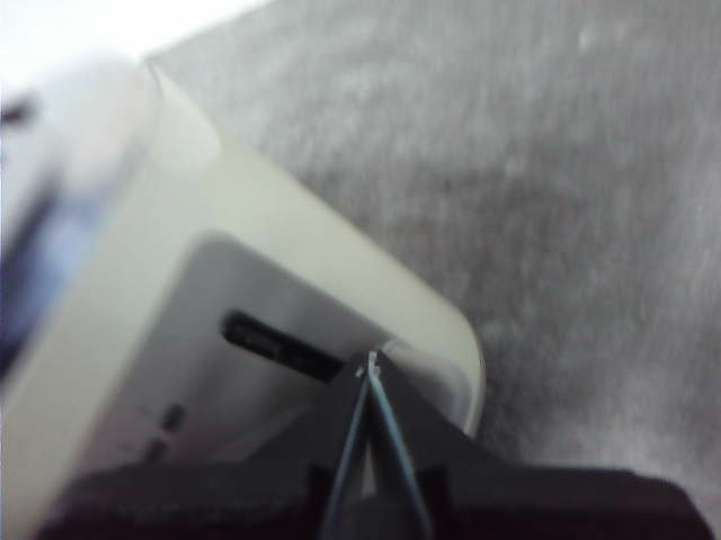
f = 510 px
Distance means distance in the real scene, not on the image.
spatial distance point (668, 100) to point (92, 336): 9.5 inches
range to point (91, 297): 3.8 inches
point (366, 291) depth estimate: 5.8 inches
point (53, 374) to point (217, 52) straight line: 23.5 inches
